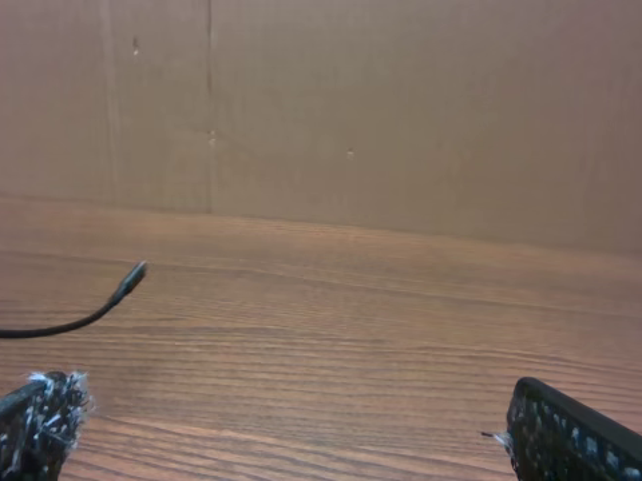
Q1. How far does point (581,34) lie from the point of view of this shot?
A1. 0.527 metres.

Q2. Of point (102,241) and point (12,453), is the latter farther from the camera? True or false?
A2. False.

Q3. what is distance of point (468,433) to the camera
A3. 0.321 metres.

